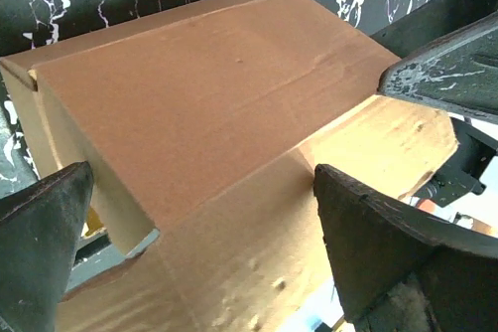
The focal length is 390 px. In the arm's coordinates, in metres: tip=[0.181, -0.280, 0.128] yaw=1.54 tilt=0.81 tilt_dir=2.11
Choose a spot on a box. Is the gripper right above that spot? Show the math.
Box: pixel (201, 108)
Where the gripper would land: (199, 170)
Gap right in the image ≈ 0.011 m
Gap up in the image ≈ 0.018 m
Image right, in the arm's axes = (cos(yaw), sin(yaw)) = (cos(1.54), sin(1.54)) = (0.031, 1.000)
Image up, in the arm's axes = (-sin(yaw), cos(yaw)) = (-1.000, 0.031)
Move = gap right × image right + gap up × image up = 0.011 × (0.031, 1.000) + 0.018 × (-1.000, 0.031) = (-0.018, 0.012) m
New position = tip + move = (0.181, -0.280) + (-0.018, 0.012) = (0.163, -0.268) m
Distance to move = √((-0.018)² + 0.012²) = 0.022 m
Lined up (within 0.02 m)? 0.022 ≥ 0.02, so no
